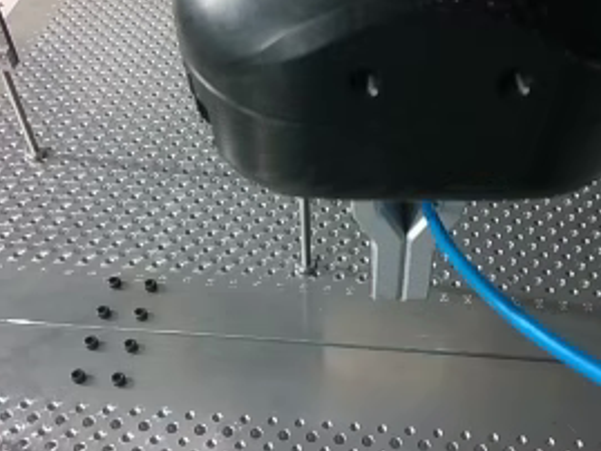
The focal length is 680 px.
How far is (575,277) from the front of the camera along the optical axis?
577mm

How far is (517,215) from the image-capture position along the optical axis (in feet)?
2.065

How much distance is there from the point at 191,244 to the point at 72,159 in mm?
170

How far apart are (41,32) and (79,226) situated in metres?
0.339

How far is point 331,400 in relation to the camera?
506 mm

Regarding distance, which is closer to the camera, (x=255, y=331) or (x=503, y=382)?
(x=503, y=382)

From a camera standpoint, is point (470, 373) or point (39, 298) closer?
point (470, 373)

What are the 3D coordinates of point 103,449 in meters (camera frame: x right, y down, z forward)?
(-0.138, 0.158, 0.488)

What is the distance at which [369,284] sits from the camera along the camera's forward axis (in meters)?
0.580

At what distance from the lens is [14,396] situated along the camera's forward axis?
517mm

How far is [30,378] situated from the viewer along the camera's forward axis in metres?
0.527

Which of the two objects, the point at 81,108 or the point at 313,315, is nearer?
the point at 313,315

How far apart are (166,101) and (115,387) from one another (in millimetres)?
347

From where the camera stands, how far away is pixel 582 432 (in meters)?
0.480

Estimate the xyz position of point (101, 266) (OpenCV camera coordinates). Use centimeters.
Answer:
(-17.1, 3.6, 60.0)

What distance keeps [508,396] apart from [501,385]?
10mm

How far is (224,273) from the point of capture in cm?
59.3
